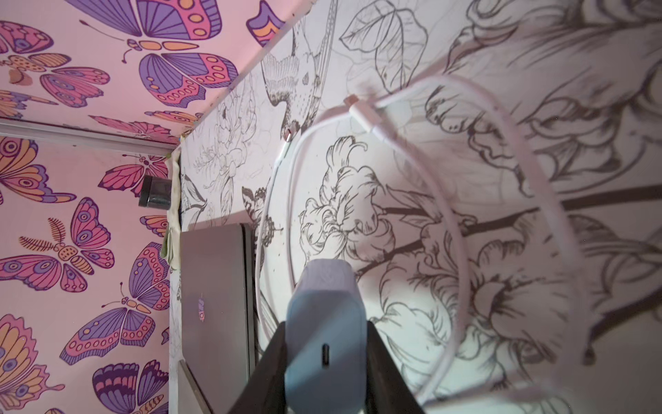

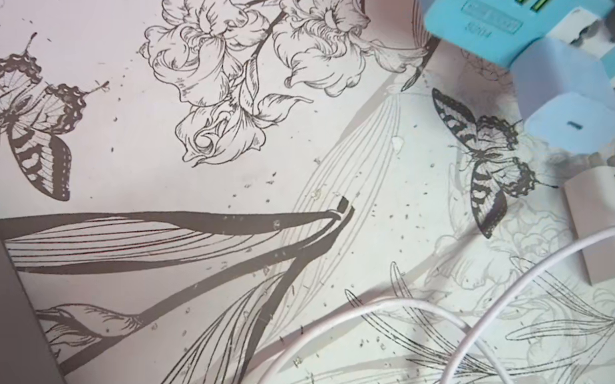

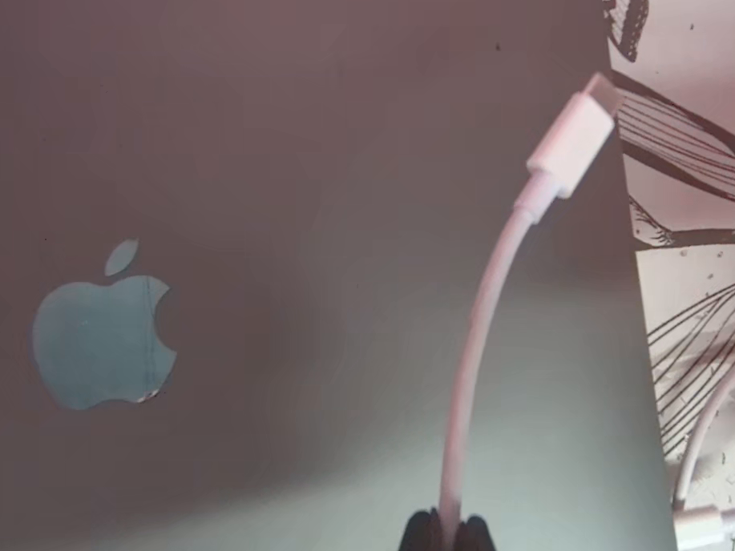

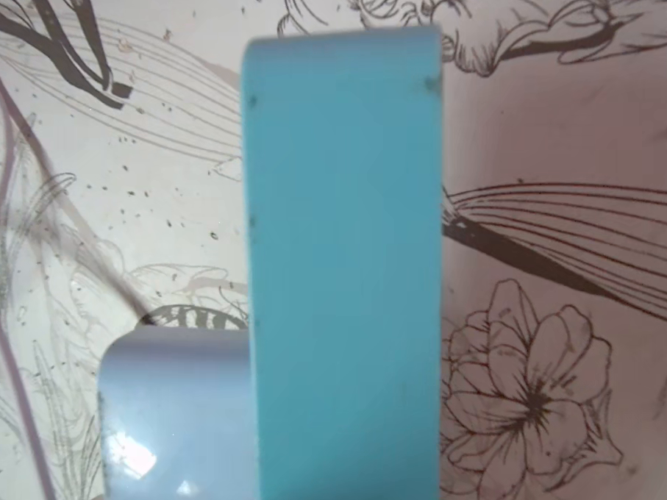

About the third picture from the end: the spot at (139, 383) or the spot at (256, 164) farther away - the spot at (256, 164)
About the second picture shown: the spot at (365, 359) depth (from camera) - 21.5 cm
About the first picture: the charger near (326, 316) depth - 8.0 cm
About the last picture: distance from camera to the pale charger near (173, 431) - 11.3 cm
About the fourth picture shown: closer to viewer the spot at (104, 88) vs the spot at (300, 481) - the spot at (300, 481)
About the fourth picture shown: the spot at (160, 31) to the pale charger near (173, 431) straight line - 13.5 cm
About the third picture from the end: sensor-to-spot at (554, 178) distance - 30.3 cm
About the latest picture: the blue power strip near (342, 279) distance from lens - 7.7 cm
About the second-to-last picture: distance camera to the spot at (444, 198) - 16.0 cm
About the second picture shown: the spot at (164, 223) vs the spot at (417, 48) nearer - the spot at (164, 223)
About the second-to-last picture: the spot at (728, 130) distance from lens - 18.8 cm
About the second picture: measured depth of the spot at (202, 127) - 23.5 cm
